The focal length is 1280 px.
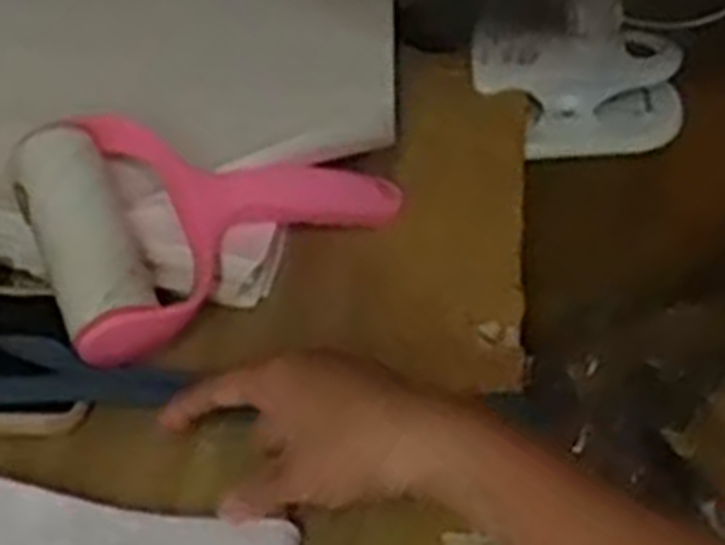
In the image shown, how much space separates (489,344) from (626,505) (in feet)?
0.640

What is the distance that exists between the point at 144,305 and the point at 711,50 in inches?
18.07

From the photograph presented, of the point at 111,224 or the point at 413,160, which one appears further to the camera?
the point at 413,160

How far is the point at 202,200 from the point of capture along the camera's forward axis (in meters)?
0.593

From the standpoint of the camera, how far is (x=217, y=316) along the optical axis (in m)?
0.612

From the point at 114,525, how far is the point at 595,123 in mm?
411

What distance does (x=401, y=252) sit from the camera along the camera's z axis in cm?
64.7

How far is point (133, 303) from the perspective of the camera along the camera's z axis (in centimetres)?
55.3

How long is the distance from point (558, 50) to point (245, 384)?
358mm

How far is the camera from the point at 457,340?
2.019ft

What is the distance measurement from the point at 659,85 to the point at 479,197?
17.9cm

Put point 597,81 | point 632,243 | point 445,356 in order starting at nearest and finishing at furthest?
point 445,356 → point 597,81 → point 632,243

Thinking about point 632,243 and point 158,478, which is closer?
point 158,478

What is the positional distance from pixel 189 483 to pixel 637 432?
1.360 feet

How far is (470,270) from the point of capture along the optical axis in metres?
0.642

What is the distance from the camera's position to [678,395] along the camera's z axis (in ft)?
2.749

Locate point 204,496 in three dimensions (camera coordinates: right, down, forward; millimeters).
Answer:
(-63, 89, 527)

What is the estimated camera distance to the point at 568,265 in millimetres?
1158

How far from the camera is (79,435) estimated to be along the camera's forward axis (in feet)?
1.787

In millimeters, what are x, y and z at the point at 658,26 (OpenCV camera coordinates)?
(184, -153, 779)

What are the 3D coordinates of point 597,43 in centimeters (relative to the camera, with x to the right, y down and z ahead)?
(14.5, -14.1, 77.4)

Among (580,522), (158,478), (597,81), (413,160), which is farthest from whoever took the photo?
(597,81)

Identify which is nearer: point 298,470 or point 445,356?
point 298,470
